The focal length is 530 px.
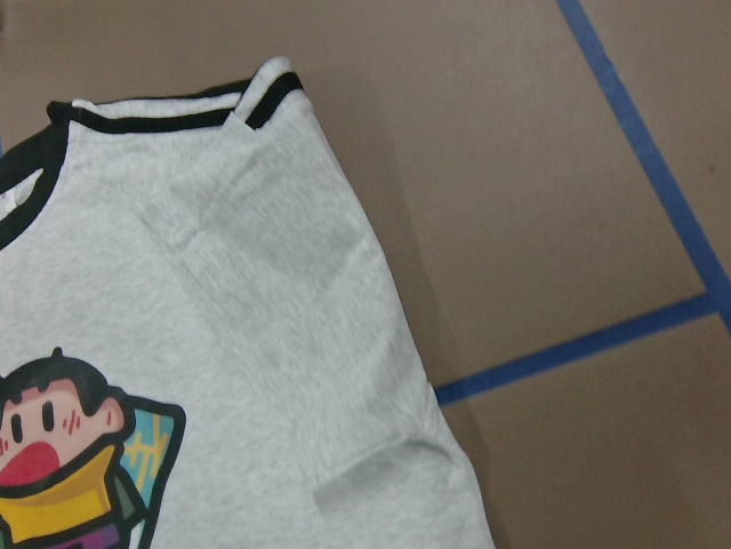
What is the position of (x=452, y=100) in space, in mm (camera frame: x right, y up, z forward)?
(48, 96, 295)

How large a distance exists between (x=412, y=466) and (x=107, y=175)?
0.904ft

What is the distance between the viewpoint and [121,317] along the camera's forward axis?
342 mm

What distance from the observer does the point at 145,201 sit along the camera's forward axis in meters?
0.35

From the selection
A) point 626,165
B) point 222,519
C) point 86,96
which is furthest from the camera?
point 86,96

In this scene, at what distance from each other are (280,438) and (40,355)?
189mm

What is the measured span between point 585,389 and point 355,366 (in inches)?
4.41

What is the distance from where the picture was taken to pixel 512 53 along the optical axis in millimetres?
288

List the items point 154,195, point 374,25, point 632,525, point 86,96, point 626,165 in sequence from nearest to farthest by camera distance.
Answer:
point 632,525
point 626,165
point 374,25
point 154,195
point 86,96

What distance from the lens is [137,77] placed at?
372 mm

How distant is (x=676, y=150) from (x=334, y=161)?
0.17 metres

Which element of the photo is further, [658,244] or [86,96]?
[86,96]

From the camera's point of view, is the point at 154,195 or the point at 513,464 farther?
the point at 154,195

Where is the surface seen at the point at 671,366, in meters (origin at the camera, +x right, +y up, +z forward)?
(0.138, -0.043, 0.240)

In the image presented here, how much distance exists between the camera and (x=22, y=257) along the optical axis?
1.233 feet

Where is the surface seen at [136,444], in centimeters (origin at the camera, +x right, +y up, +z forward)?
(-14.1, -10.5, 32.4)

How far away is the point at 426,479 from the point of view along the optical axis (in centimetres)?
26.6

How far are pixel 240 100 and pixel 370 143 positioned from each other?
0.291 ft

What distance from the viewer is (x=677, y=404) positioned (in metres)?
0.24

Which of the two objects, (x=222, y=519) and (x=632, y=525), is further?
(x=222, y=519)

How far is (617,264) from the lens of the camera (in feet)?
0.83

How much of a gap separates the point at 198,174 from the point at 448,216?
0.494 feet

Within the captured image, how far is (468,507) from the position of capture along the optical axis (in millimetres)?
257
